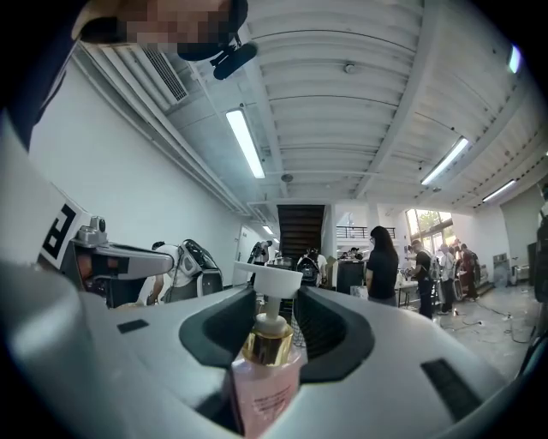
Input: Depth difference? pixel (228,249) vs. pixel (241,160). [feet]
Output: About 4.5 ft
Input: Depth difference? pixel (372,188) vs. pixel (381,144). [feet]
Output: About 3.5 ft
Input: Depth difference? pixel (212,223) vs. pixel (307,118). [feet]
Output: About 5.2 ft
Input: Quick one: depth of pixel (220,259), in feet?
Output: About 10.7 ft
